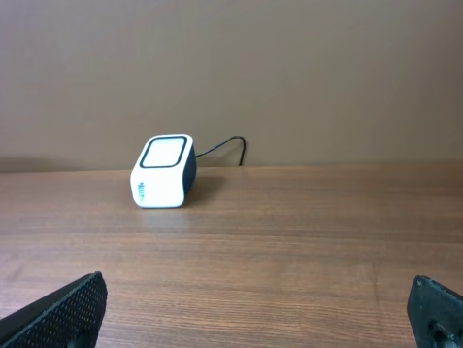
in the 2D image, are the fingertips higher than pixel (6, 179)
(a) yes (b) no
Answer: b
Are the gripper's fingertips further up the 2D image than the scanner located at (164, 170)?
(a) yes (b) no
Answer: b
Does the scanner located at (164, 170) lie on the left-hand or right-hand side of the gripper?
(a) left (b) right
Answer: a
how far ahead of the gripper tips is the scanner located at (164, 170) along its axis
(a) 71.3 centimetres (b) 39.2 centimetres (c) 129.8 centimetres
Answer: b
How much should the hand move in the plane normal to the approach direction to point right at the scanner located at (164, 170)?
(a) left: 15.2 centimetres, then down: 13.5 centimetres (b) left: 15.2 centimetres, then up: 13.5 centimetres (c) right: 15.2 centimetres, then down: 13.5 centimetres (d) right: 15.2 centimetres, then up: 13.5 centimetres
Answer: a
